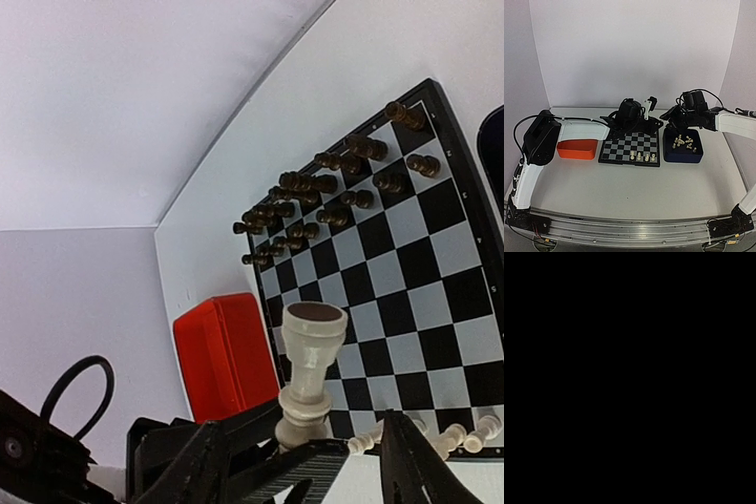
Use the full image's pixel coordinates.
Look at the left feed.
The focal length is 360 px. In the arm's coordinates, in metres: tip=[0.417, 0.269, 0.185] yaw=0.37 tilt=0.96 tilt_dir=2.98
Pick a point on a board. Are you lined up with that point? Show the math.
Board: at (430, 316)
Spot straight below the gripper: (321, 428)
Error right in the image ~ -0.062 m (measured parallel to the ground, though from here the point appears right of the landing spot)
Error up in the image ~ 0.000 m
Image right, in the arm's axes = (cos(yaw), sin(yaw)) = (cos(0.37), sin(0.37)) = (0.932, 0.362)
Image up, in the arm's axes = (-sin(yaw), cos(yaw)) = (-0.362, 0.932)
Move = error right * image right + error up * image up = -0.062 * (0.932, 0.362) + 0.000 * (-0.362, 0.932) = (-0.058, -0.022) m
Goal = tip + move = (0.417, 0.269) + (-0.058, -0.022) = (0.359, 0.247) m
Length of the move = sqrt((-0.058)**2 + (-0.022)**2) = 0.062 m
Lined up (within 0.02 m)? 0.062 >= 0.02, so no
